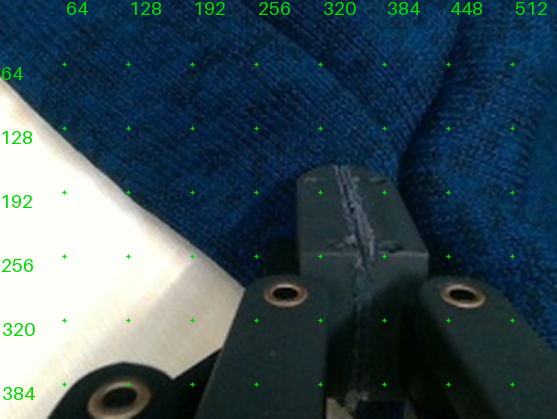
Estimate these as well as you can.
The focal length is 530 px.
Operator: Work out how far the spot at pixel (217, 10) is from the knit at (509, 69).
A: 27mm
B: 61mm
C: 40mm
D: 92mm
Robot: B
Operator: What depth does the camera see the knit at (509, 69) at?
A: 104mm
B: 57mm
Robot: A
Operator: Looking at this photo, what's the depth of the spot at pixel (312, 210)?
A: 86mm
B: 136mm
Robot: A
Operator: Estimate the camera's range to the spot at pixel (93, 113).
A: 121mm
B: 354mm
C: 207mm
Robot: A
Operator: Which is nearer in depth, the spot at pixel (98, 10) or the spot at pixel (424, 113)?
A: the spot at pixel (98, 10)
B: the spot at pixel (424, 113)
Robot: B
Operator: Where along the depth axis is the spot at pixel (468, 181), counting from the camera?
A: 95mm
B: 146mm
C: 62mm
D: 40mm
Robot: A
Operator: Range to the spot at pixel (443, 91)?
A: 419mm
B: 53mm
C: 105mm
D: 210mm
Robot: C
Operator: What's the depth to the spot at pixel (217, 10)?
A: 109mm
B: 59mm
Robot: A
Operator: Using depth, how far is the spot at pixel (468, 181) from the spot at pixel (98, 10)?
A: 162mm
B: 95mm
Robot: B
